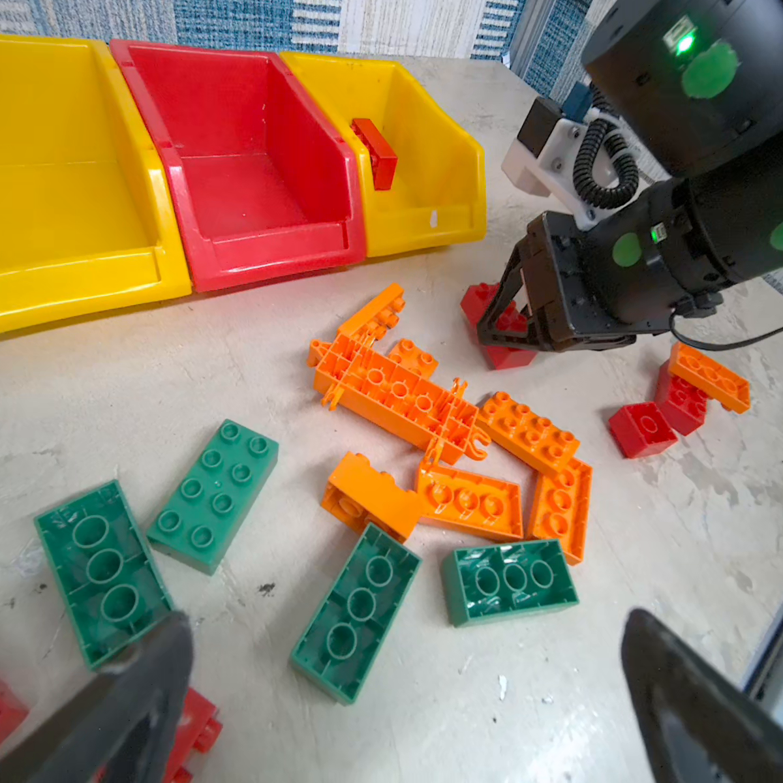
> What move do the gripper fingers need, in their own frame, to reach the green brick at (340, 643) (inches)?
1.1 left, 3.8 down and 2.5 forward
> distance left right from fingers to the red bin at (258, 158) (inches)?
5.0 left
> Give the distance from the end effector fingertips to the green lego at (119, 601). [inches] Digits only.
5.8
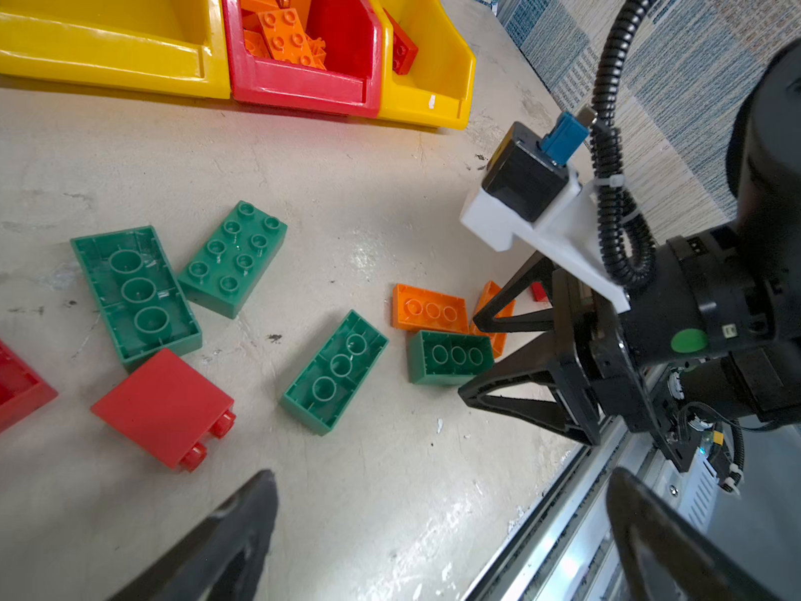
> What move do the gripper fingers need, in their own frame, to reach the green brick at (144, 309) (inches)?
5.6 left, 0.3 up and 3.2 forward
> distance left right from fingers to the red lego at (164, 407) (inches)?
4.6 left
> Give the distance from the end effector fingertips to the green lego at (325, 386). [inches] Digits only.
4.8
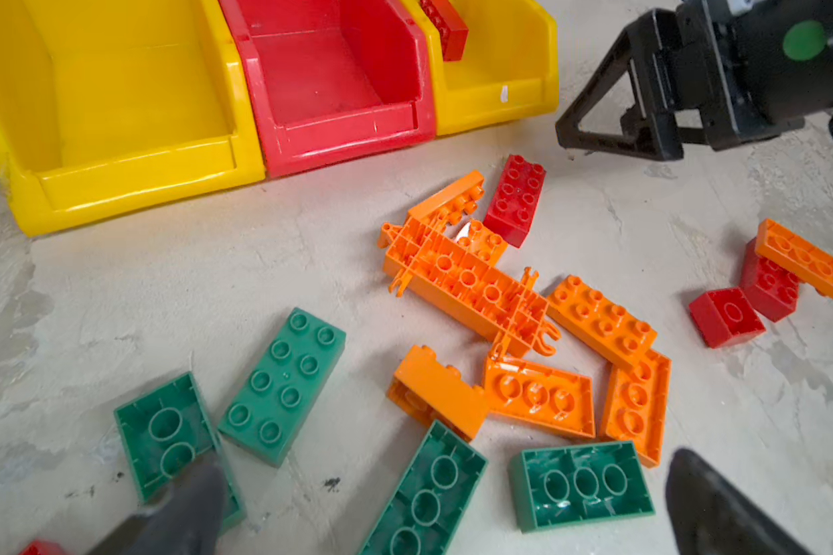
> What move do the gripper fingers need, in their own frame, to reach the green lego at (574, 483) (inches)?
2.6 right, 4.8 down and 3.1 forward
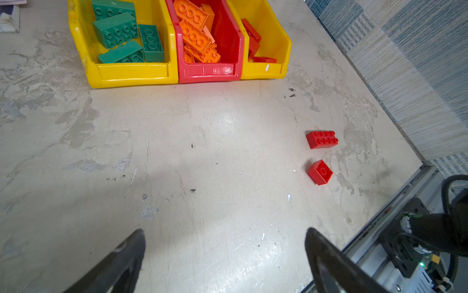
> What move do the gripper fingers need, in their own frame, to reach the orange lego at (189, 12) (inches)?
2.4 left, 5.9 up and 12.2 forward
